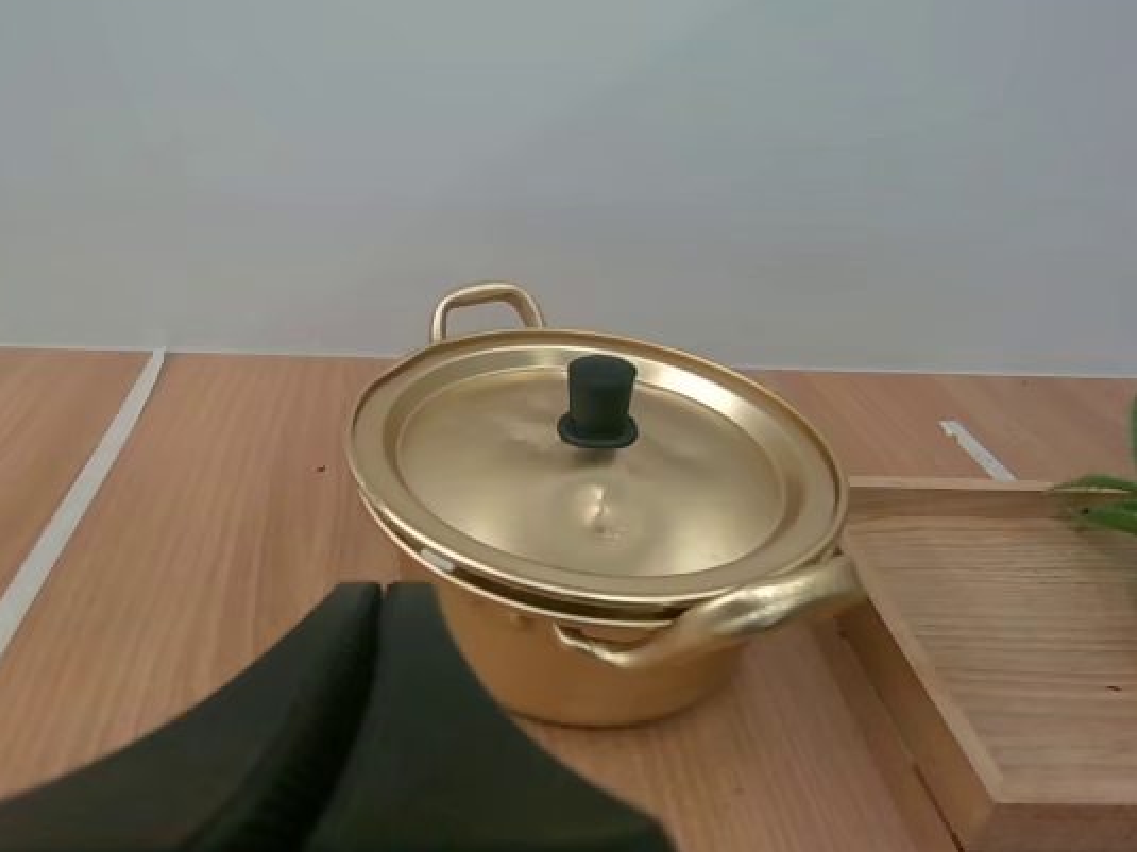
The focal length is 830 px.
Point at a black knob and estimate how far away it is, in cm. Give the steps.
Position in the image: (598, 423)
Edges: (597, 355), (597, 447)
Size in pixels = 447 - 355 = 92 px
Physical size ≈ 3.1 cm
Depth = focal length · physical size / size in pixels = 830 · 3.1 / 92 = 28.0 cm
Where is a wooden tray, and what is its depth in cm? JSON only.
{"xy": [995, 638], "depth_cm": 30.6}
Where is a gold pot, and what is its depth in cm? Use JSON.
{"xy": [621, 510], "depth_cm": 25.5}
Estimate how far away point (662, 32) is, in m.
0.405
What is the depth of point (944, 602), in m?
0.321
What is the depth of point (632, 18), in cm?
40.1
